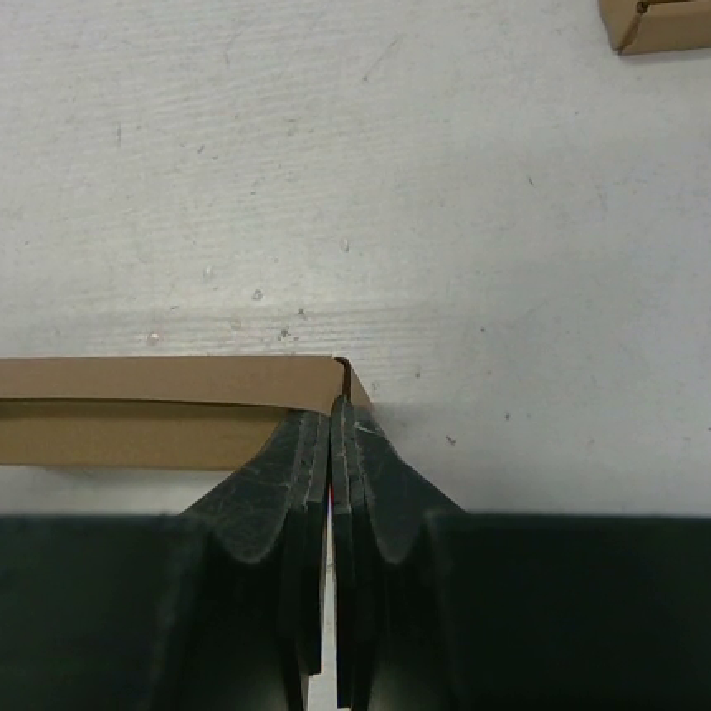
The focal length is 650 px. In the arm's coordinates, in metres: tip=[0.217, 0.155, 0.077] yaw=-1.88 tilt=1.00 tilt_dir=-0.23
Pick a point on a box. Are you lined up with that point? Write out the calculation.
Box: at (199, 412)
Spot straight below the gripper: (321, 394)
Error right in the picture ≈ -0.029 m
Error up in the picture ≈ -0.004 m
Picture right, in the arm's axes = (cos(yaw), sin(yaw)) = (cos(-1.88), sin(-1.88)) = (-0.304, -0.953)
Picture up, in the arm's axes = (-sin(yaw), cos(yaw)) = (0.953, -0.304)
Move = error right × picture right + error up × picture up = -0.029 × (-0.304, -0.953) + (-0.004) × (0.953, -0.304) = (0.005, 0.029) m
Target = tip + move = (0.217, 0.155) + (0.005, 0.029) = (0.222, 0.184) m
Length of the move = √(0.005² + 0.029²) = 0.029 m
Lined up (within 0.02 m)? 0.029 ≥ 0.02, so no
